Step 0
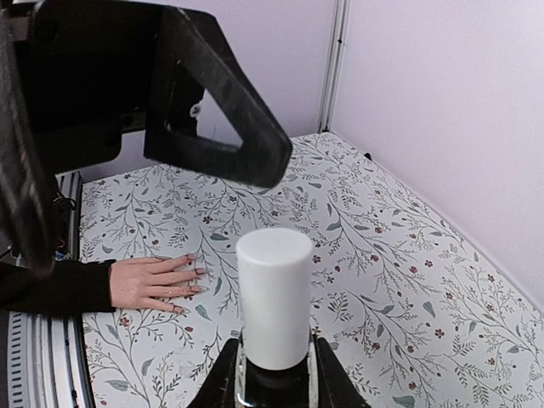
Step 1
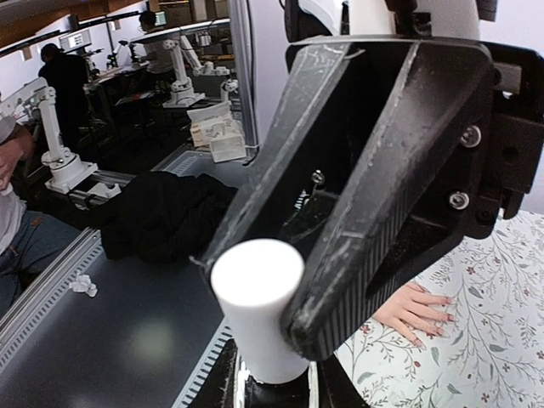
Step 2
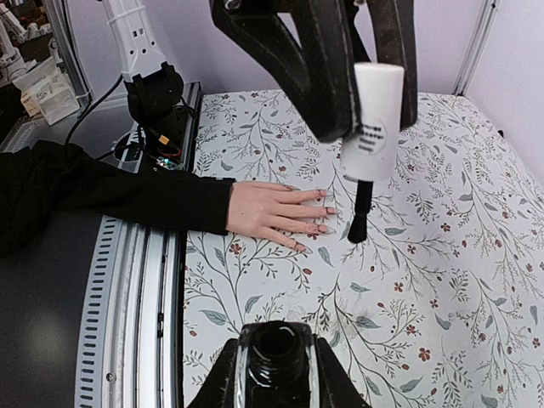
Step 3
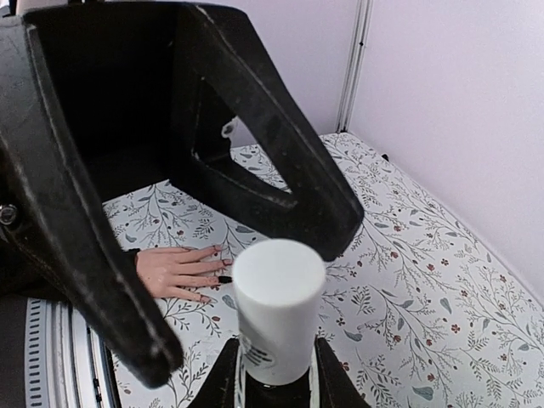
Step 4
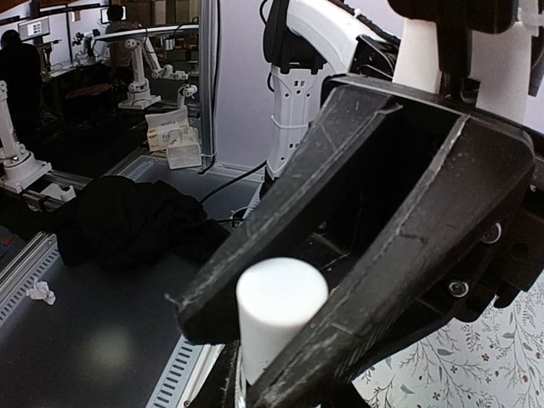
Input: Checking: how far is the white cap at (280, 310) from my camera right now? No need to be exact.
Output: 4 centimeters.
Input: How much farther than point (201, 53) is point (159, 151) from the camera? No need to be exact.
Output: 22 centimeters.
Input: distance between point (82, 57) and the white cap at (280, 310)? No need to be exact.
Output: 395 centimeters.
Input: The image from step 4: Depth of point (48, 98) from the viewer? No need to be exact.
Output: 244 centimeters.
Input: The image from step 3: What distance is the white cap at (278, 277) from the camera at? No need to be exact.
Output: 4 centimeters.
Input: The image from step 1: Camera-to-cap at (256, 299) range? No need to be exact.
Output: 4 centimeters.
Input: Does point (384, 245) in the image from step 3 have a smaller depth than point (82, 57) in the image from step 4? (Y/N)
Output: Y.
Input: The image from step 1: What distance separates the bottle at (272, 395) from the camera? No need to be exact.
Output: 6 centimeters.
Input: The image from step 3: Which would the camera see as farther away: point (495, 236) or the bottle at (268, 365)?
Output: Point (495, 236).
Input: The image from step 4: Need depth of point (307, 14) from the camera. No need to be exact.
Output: 29 centimeters.
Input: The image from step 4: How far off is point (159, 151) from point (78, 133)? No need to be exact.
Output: 292 centimeters.
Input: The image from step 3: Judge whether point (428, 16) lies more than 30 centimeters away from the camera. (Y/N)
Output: Y.
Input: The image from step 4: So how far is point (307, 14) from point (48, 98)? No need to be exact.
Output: 348 centimeters.
